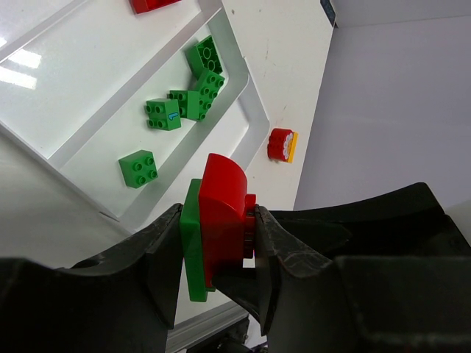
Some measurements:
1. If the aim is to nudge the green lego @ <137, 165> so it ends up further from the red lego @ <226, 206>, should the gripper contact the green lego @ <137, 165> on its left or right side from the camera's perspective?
right
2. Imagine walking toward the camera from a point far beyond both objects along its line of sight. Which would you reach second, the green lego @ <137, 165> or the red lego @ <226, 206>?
the red lego
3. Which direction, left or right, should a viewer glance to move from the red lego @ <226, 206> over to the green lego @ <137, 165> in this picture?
left
